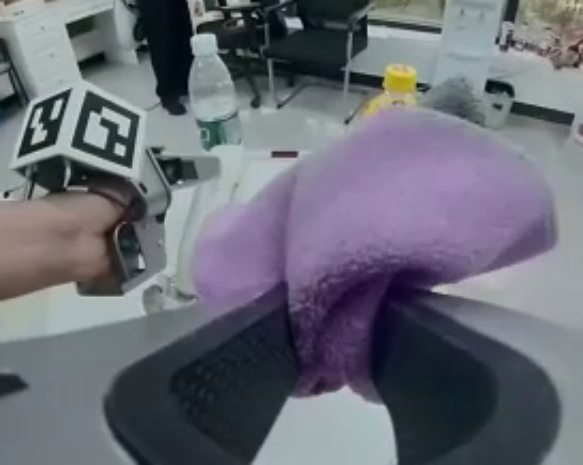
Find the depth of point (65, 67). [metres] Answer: 2.21
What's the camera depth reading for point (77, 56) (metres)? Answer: 2.72
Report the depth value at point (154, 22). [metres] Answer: 1.62
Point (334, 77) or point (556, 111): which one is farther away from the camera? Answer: point (334, 77)
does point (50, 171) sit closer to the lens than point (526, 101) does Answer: Yep
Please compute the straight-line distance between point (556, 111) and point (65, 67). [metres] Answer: 3.78
